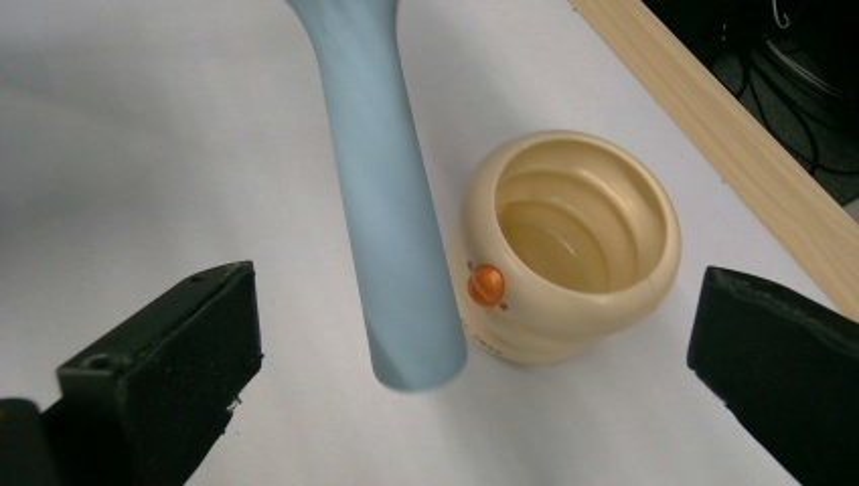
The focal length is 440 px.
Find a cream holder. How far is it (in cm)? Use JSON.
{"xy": [564, 246], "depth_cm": 24.1}
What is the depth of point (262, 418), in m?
0.239
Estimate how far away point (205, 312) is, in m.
0.070
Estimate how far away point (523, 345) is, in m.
0.218
